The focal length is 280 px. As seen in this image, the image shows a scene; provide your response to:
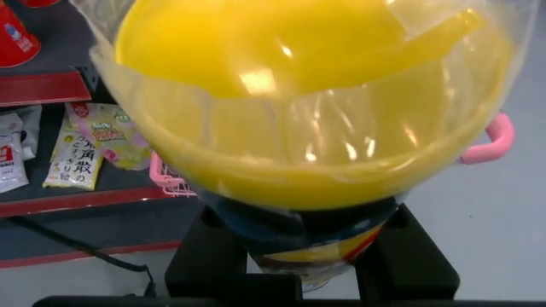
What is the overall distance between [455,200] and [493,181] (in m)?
0.25

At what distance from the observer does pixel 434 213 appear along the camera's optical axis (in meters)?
1.31

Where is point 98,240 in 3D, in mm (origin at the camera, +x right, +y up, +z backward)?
(-658, -332, -1075)

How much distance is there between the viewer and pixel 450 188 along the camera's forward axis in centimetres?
137.2

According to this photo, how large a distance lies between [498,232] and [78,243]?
180.4 centimetres

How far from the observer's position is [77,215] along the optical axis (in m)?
1.10

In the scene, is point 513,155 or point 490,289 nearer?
point 490,289

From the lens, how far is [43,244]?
106.4 cm

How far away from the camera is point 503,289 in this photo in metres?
1.18

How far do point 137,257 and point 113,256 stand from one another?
9.2 centimetres

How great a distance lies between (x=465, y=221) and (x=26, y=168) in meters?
1.69

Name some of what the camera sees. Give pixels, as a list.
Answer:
- yellow-lidded can (273, 59)

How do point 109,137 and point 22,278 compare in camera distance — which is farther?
point 22,278

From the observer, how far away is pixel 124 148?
701 mm

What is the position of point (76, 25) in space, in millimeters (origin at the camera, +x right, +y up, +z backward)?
(-294, 197, -423)

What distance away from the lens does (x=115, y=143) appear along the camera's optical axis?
0.69 meters

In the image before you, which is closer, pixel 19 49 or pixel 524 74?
pixel 19 49

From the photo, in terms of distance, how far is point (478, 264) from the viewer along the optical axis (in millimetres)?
1217
